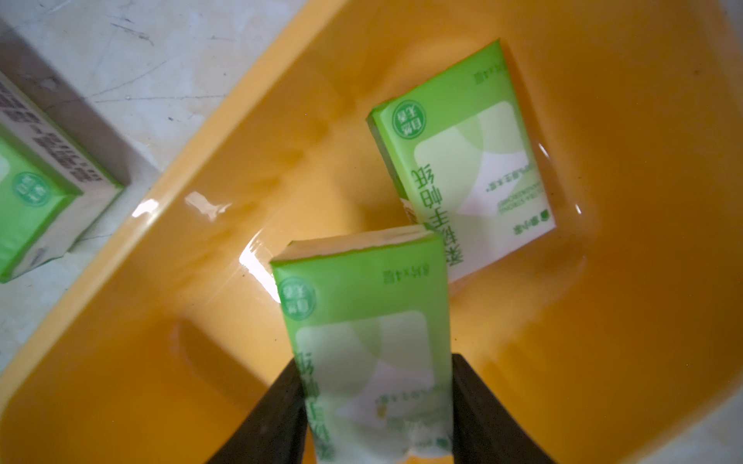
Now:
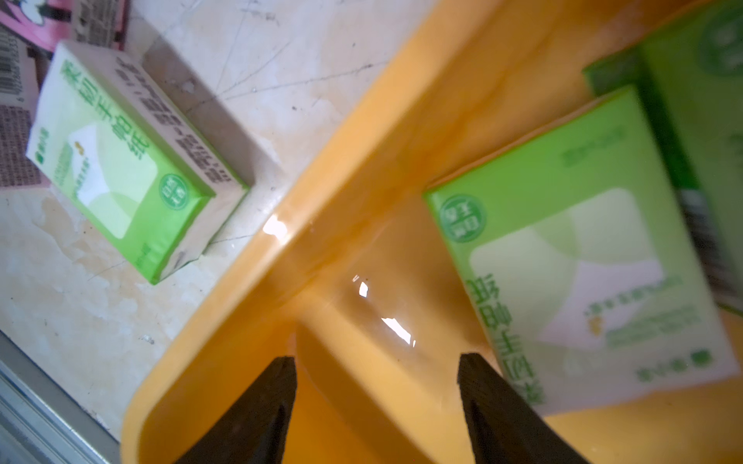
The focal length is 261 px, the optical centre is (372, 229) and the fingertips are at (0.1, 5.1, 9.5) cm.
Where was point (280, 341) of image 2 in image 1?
[160, 339]
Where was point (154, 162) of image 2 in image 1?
[6, 159]
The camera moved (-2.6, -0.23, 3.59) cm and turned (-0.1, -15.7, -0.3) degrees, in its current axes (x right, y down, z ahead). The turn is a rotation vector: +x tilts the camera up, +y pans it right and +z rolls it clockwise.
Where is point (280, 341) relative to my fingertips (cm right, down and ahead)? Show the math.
Match in image 1: (160, 339)
Lens distortion: small
With the camera's turn undone = (160, 339) rotated by (0.1, 15.7, 0.3) degrees = (259, 321)
Parallax in x = 259 - 280 = -21 px
Pixels from centre = 259 - 372 = -113 px
Depth = (focal length · move right - pixels from centre · move ahead) / parallax = (261 · (-2.6) - (-113) · 3.59) / (-21) = (-678.6 - (-405.67)) / (-21) = -272.93 / (-21) = 13.0 cm
Right of the camera ≈ -4.6 cm
Down from the camera ≈ 5.2 cm
From the fingertips = (right, down, depth) - fingertips = (-4.6, 5.2, 13.0) - (0.1, 5.1, 9.5) = (-4.7, 0.1, 3.5) cm
Between the fingers? no
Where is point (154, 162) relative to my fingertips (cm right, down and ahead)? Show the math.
Match in image 1: (6, 159)
Lens distortion: small
With the camera's turn undone = (6, 159) rotated by (0.1, 15.7, 0.3) degrees = (162, 175)
Parallax in y = 175 - 162 = 13 px
Pixels from centre = 175 - 229 = -54 px
Depth = (focal length · move down - pixels from centre · move ahead) / parallax = (261 · (-0.23) - (-54) · 3.59) / 13 = (-60.03 - (-193.86)) / 13 = 133.83 / 13 = 10.3 cm
Right of the camera ≈ -8.7 cm
Down from the camera ≈ -2.5 cm
From the fingertips = (right, down, depth) - fingertips = (-8.7, -2.5, 10.3) - (0.1, 5.1, 9.5) = (-8.8, -7.6, 0.8) cm
Between the fingers? no
